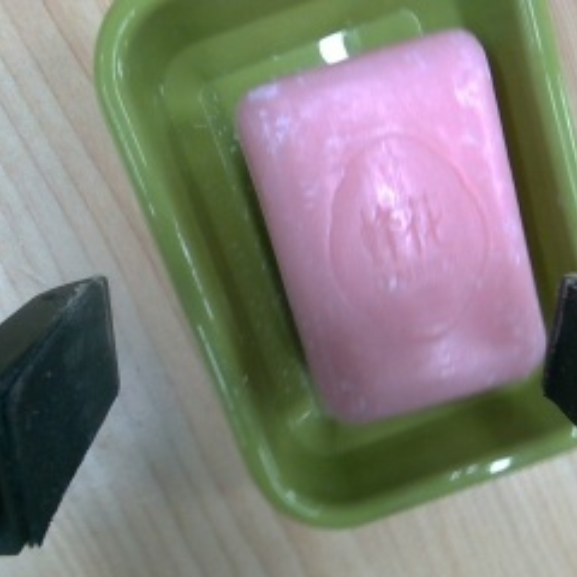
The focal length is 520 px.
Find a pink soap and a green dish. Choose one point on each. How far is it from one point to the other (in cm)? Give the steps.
Pink soap: at (371, 138), depth ≈ 10.1 cm
Green dish: at (188, 54), depth ≈ 11.8 cm
Gap in the image plane ≈ 4.6 cm
Depth gap = 11.8 − 10.1 = 1.7 cm
Distance = √(gap in the image plane² + depth gap²) = √(4.6² + 1.7²) = 4.9 cm
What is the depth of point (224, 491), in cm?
15.6
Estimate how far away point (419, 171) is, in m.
0.10
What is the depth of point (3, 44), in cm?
13.4
